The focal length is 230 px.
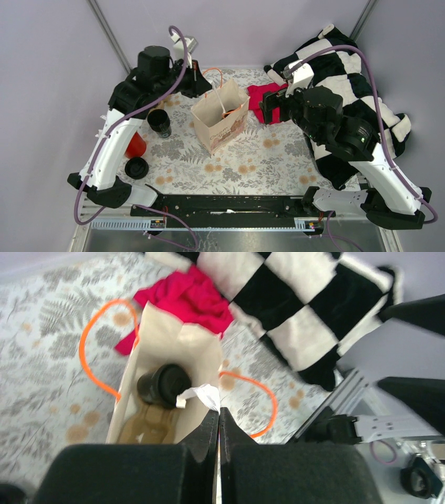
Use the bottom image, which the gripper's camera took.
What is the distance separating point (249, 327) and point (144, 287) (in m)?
0.32

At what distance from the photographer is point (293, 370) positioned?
68.5 cm

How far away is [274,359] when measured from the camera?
2.309 ft

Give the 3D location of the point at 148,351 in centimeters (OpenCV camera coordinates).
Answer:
(-14.0, -5.5, 42.2)

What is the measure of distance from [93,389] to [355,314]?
0.66 meters

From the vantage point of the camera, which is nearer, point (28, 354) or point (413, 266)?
point (28, 354)

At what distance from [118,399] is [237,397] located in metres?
0.39

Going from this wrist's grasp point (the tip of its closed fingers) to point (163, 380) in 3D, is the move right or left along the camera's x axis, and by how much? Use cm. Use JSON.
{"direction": "left", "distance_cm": 11.1}

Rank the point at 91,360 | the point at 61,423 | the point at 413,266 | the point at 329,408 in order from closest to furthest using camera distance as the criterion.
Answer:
the point at 61,423 < the point at 91,360 < the point at 413,266 < the point at 329,408

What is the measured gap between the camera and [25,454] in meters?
0.42

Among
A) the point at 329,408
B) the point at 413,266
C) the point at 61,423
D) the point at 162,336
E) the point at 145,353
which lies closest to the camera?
the point at 162,336

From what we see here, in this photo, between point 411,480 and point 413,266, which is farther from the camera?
point 411,480

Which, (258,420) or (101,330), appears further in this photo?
(258,420)

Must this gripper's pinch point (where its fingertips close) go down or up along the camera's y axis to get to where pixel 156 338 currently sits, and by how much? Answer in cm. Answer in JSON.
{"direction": "up", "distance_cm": 9.0}

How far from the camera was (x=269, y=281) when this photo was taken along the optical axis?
57.0 cm

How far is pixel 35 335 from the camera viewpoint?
0.49 metres

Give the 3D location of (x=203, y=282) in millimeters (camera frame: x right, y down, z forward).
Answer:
(-54, -269, 617)

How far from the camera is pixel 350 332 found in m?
0.61

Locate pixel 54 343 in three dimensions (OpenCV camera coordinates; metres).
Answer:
(-0.376, -0.083, 0.494)

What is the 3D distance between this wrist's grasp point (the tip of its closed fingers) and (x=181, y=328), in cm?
22.1

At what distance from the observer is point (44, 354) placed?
0.48m

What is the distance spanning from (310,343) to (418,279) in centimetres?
31.1

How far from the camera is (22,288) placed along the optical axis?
0.50 meters

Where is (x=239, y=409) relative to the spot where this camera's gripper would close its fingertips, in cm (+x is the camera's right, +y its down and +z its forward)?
(4.7, 6.1, 46.3)

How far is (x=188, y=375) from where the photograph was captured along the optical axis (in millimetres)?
467

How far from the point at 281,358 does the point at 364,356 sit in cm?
32.3

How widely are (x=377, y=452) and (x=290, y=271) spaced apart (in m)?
0.64
